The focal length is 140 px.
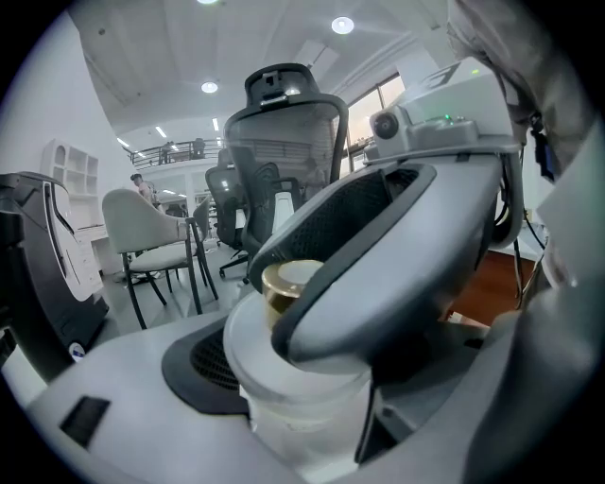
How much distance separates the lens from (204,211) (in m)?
1.065

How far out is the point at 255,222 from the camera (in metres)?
0.625

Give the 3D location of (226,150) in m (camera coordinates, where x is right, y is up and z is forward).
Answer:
(-0.593, 0.708, 0.940)

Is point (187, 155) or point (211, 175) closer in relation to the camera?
point (211, 175)

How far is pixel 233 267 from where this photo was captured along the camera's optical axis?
1.582m

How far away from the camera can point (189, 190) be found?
170.09 inches

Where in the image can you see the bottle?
[300, 417]

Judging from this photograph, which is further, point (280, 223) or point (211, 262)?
point (211, 262)

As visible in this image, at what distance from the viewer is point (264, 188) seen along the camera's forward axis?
0.584 metres

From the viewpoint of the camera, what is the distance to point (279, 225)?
53.9cm

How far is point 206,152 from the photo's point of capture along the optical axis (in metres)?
4.375

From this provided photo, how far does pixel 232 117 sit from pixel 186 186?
18.523 feet

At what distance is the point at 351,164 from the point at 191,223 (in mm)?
5240

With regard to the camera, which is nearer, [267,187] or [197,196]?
[267,187]

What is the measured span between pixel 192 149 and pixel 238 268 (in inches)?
226.25

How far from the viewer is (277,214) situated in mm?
533

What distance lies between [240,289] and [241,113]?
1180mm

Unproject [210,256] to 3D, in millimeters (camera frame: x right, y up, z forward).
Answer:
(-1403, -253, 1968)
